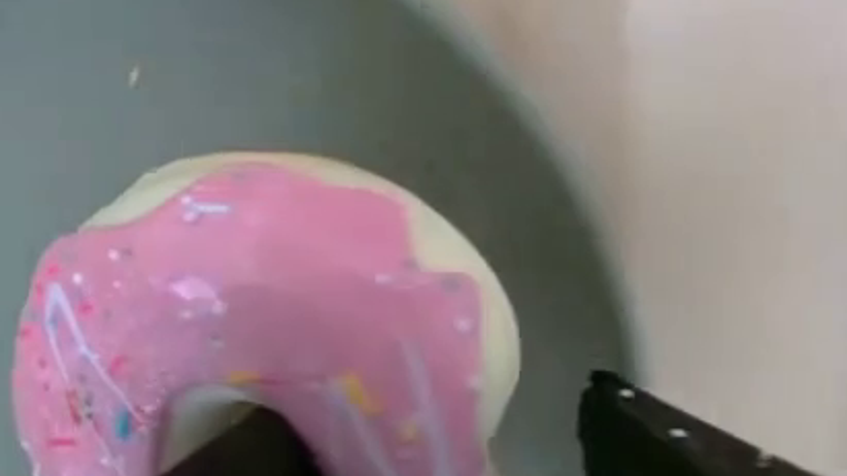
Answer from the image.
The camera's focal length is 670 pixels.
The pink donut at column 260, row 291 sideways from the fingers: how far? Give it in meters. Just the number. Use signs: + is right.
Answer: -0.026
